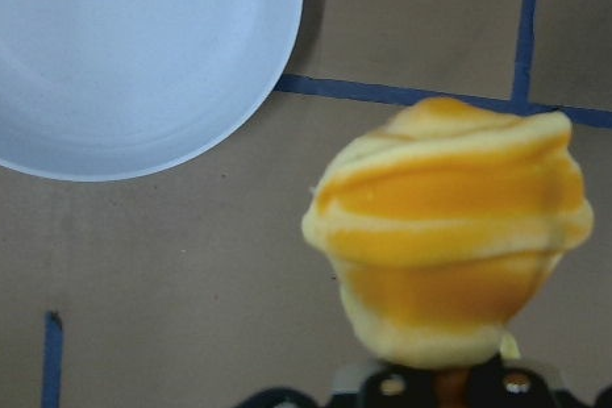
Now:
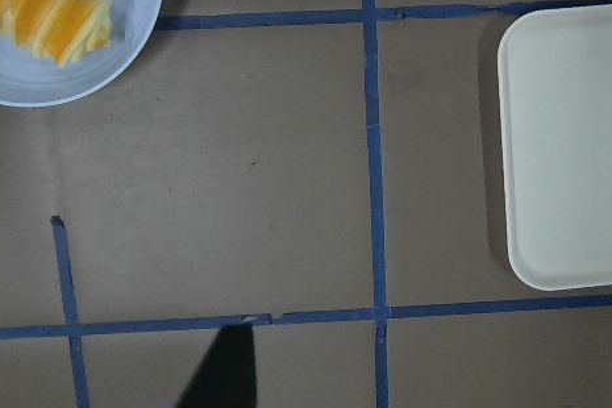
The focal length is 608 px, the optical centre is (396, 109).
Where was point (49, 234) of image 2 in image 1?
[39, 336]
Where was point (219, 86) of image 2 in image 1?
[308, 171]
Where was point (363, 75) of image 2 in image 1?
hidden
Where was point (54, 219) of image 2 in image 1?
[50, 315]
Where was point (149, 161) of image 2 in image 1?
[195, 256]
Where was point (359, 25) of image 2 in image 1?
hidden
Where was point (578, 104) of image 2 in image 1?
out of view
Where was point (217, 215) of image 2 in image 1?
[272, 340]
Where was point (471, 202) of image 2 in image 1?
[602, 366]
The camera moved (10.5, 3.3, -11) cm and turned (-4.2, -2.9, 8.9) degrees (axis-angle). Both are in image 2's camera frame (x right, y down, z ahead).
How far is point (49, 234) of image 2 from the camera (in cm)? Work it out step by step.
In image 1: (39, 336)
Lens distortion: small
Without the rotation = (39, 336) rotated by (4.2, 2.9, -8.9) degrees = (121, 328)
Disparity in y = 328 − 234 = 94 px
Pixels from centre = 328 − 109 = 219 px
Depth = (focal length × move down − pixels from centre × move ahead) / disparity = (608 × 3.3 − 219 × (-11)) / 94 = (2006.4 − (-2409)) / 94 = 4415.4 / 94 = 47.0 cm
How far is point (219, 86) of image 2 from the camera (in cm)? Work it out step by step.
In image 1: (308, 171)
Lens distortion: small
Without the rotation = (308, 171) rotated by (4.2, 2.9, -8.9) degrees = (347, 136)
Disparity in x = 347 − 219 = 128 px
Pixels from centre = 347 − 396 = -49 px
Depth = (focal length × move right − pixels from centre × move ahead) / disparity = (608 × 10.5 − (-49) × (-11)) / 128 = (6384 − 539) / 128 = 5845 / 128 = 45.7 cm
